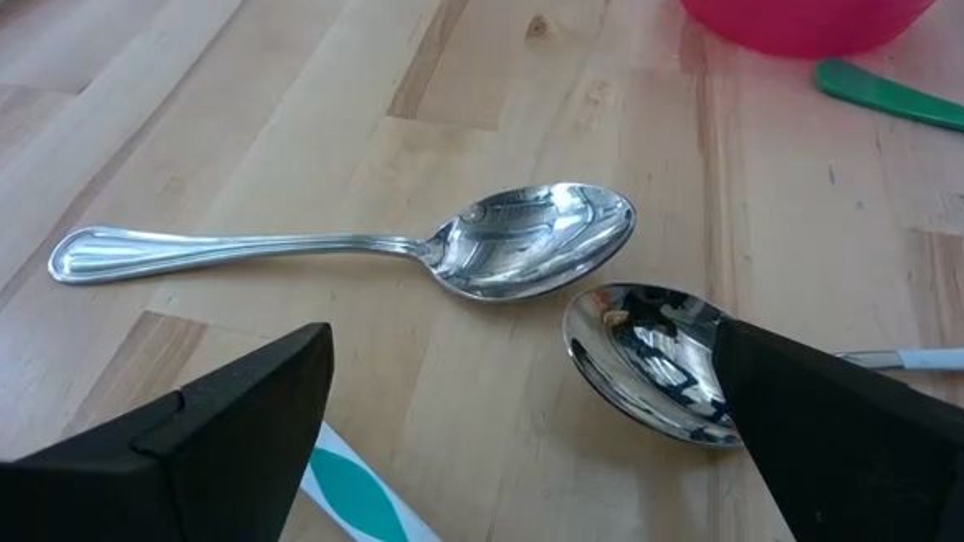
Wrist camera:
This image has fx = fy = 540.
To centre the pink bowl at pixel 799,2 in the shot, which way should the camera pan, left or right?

right

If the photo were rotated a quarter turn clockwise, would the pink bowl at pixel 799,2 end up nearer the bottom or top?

bottom

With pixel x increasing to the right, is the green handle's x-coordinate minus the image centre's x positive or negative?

positive

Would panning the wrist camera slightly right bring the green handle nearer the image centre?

yes

